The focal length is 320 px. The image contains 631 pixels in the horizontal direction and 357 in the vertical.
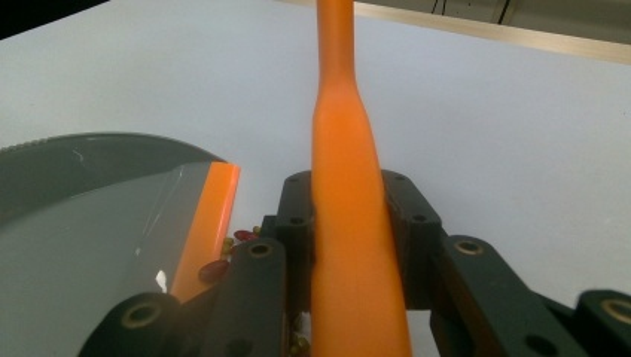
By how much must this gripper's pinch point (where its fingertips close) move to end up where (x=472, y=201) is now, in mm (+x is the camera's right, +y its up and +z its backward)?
(79, -7, -67)

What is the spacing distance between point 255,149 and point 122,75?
170 mm

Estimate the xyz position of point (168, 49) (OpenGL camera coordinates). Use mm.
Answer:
(-146, 128, -321)

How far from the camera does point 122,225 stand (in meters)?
0.173

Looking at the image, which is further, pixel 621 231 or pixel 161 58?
pixel 161 58

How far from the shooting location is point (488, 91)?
0.254m

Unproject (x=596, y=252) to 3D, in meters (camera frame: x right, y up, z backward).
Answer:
(0.136, -0.036, -0.156)

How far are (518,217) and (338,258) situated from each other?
0.136 meters

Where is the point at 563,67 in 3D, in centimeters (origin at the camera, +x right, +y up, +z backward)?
(21.3, 9.5, -27.5)

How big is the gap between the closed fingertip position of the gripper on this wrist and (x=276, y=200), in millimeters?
78

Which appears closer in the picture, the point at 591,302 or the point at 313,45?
the point at 591,302

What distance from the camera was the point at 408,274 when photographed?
0.078m

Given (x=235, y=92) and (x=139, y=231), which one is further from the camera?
(x=235, y=92)

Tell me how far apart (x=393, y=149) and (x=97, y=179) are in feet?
0.592

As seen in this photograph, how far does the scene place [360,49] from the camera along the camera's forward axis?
30.8 cm

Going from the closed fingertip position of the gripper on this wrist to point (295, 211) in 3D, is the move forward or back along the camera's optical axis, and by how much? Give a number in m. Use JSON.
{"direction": "back", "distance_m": 0.028}

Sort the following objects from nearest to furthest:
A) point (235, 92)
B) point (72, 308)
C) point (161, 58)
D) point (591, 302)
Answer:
1. point (591, 302)
2. point (72, 308)
3. point (235, 92)
4. point (161, 58)

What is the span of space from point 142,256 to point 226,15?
1.048ft

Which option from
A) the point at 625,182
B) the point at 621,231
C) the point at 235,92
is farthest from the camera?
the point at 235,92

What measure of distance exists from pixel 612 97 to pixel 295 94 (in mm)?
241

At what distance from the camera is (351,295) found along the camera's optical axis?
7.4 centimetres

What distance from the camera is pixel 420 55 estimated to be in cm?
29.7

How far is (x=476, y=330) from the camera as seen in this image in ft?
0.170

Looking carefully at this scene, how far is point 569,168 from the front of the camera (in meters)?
0.194

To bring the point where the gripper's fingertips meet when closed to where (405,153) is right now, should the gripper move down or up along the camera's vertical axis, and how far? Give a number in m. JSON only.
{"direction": "up", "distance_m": 0.022}

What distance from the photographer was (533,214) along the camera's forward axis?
17.2cm

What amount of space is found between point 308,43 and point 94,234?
248 mm
